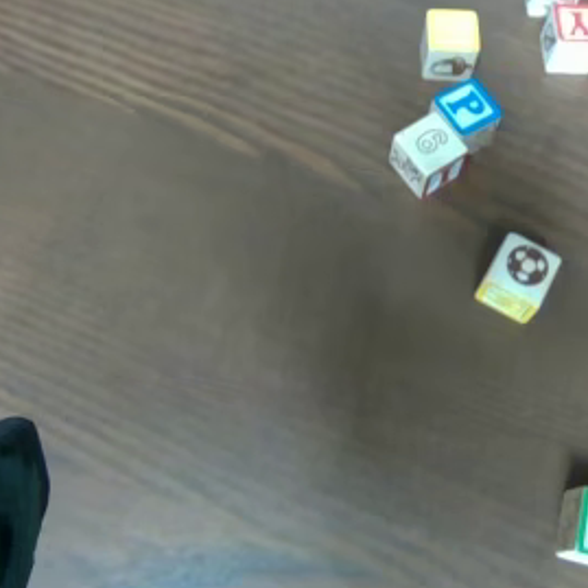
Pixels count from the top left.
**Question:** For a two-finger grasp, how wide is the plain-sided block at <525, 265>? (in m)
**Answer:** 0.029 metres

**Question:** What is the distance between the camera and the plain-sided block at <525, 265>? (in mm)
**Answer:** 357 millimetres

